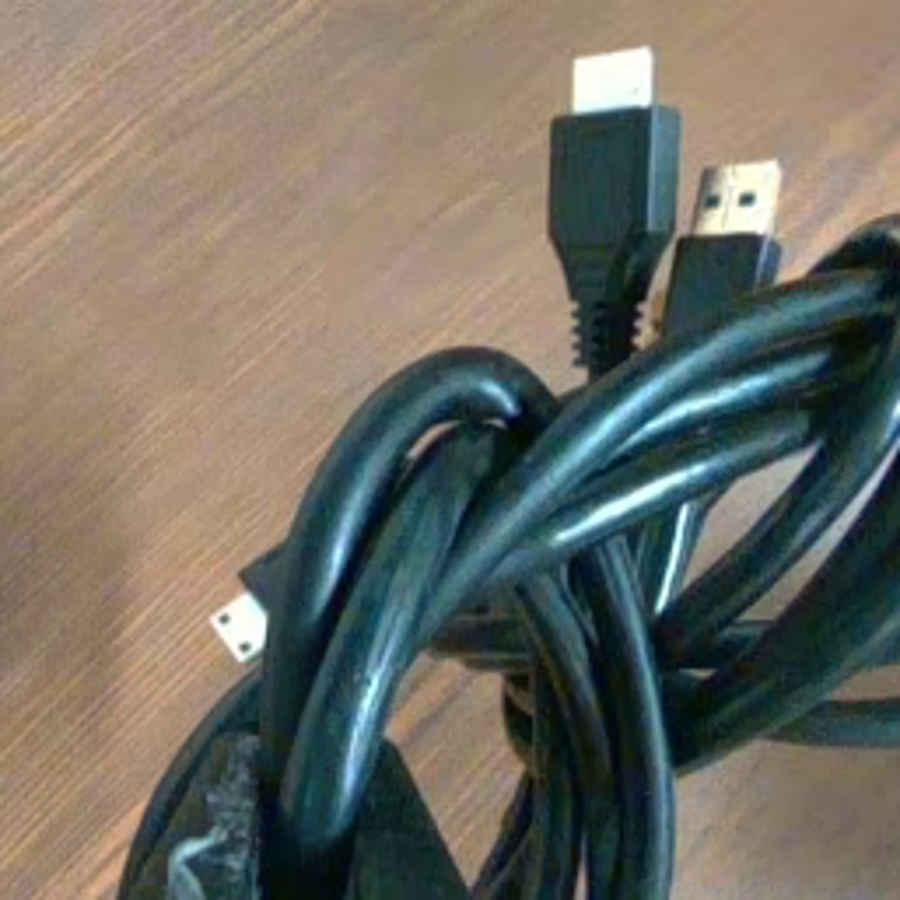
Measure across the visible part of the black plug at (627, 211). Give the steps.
Physical span ≈ 1.9 cm
Opposite edges: (551, 211), (674, 211)
Span in the image = 674 - 551 = 123 px
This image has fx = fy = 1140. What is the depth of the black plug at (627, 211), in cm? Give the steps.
Distance from the camera = focal length · physical span / span in the image = 1140 · 1.9 / 123 = 17.6 cm
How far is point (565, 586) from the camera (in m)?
0.11
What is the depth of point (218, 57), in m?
0.36
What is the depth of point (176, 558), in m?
0.30
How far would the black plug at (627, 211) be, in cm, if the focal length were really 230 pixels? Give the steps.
Distance from the camera = focal length · physical span / span in the image = 230 · 1.9 / 123 = 3.6 cm
